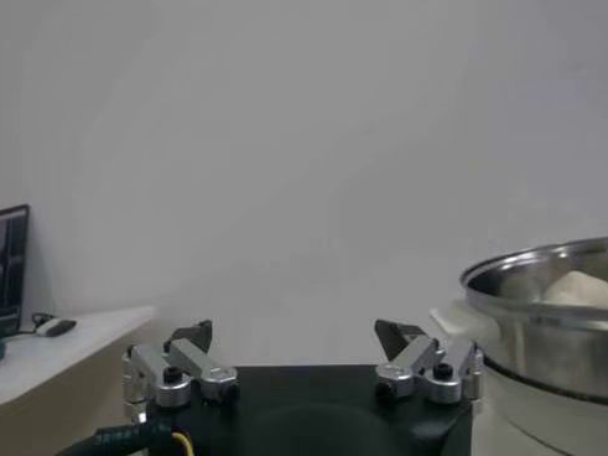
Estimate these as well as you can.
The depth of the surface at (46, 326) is 600 millimetres.
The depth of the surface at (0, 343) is 490 millimetres.
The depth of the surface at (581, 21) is 657 millimetres.
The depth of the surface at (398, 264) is 696 millimetres.
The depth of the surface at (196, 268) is 724 millimetres.
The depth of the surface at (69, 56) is 734 millimetres.
